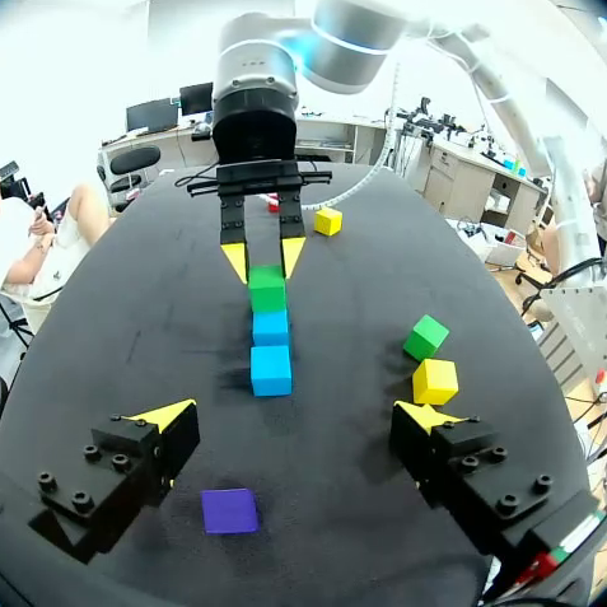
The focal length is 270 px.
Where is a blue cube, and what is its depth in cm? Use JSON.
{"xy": [271, 370], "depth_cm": 20.0}
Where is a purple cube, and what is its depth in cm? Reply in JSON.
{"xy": [228, 510], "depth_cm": 12.5}
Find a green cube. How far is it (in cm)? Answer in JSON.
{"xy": [429, 332], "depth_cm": 22.9}
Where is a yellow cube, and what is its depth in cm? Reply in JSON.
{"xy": [432, 381], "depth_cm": 19.3}
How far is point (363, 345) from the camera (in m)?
0.256
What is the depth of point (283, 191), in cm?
23.3
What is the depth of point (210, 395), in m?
0.214
